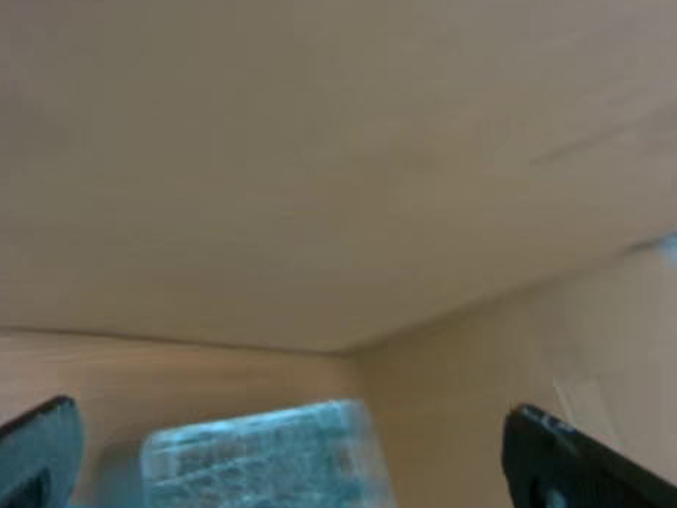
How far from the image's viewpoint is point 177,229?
368mm

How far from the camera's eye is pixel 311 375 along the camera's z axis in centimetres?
93.3

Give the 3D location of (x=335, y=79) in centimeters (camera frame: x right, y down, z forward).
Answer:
(-0.2, -9.5, 26.2)

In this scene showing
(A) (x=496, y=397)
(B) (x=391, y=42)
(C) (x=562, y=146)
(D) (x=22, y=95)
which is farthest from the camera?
(A) (x=496, y=397)

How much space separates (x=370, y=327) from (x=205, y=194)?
61.3 cm

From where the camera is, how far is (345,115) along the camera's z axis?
295mm

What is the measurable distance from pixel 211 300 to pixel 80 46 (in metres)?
0.373

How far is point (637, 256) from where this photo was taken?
97.9 cm

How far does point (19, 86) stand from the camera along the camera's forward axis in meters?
0.207

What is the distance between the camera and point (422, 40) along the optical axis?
0.831 feet

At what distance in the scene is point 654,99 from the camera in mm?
383

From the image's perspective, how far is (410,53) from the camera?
261 mm

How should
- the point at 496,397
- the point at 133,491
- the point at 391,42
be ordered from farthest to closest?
the point at 496,397 > the point at 133,491 > the point at 391,42

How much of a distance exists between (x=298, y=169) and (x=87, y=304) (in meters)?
0.277

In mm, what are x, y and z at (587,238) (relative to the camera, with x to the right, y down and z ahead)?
(361, -23, 731)

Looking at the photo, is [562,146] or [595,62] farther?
[562,146]

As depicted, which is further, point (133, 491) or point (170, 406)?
point (170, 406)

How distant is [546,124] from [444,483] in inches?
35.45

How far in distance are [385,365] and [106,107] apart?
100.1 centimetres

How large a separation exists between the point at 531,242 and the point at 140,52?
584 mm

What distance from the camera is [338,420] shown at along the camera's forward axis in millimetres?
843

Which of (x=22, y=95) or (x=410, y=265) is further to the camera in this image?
(x=410, y=265)

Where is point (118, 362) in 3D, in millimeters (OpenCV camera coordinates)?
(-265, 131, 554)
